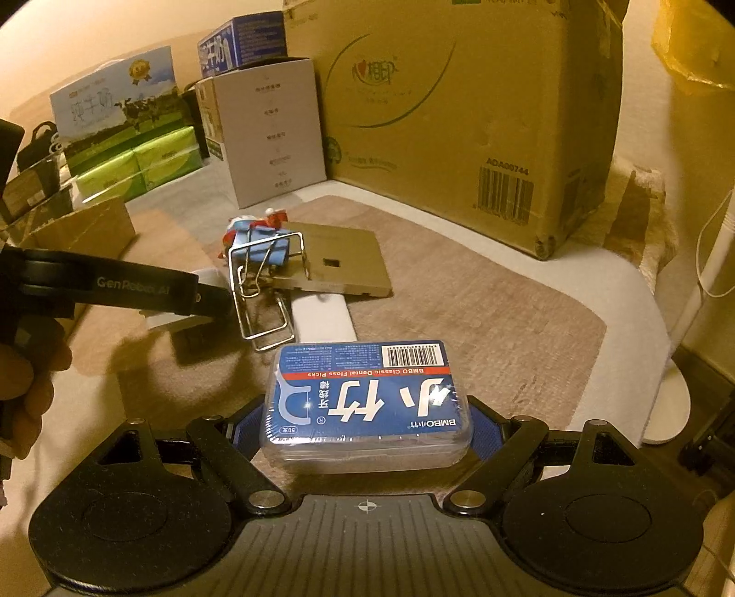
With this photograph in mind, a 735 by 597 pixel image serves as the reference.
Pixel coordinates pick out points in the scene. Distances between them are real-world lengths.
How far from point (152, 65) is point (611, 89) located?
0.783 meters

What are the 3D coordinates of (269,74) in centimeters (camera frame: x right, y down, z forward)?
(-11.7, -29.5, 32.7)

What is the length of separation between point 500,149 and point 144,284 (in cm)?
28.0

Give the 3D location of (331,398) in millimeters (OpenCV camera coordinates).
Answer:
(-13, 29, 121)

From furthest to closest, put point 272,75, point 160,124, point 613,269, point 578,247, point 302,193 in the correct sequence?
1. point 160,124
2. point 302,193
3. point 272,75
4. point 578,247
5. point 613,269

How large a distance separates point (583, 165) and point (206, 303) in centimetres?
34.6

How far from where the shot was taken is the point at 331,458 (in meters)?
0.110

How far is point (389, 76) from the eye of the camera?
0.950ft

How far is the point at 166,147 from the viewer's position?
534 mm

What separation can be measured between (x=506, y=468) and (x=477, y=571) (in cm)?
3.2

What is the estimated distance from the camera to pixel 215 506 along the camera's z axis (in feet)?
0.170

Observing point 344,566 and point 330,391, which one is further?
point 330,391

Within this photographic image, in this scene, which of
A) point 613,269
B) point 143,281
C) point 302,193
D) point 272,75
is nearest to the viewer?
point 143,281

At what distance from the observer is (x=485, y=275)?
27.1cm

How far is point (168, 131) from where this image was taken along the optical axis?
559 millimetres

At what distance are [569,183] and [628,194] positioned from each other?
11.80 inches

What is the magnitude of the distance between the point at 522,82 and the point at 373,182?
23.3 centimetres

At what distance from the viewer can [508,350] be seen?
21.0 centimetres

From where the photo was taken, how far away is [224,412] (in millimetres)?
193

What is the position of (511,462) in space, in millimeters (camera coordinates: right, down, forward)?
(34, 33, 70)

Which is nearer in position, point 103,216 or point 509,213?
point 509,213

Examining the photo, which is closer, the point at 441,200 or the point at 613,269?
the point at 613,269

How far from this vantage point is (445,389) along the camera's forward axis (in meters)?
0.122
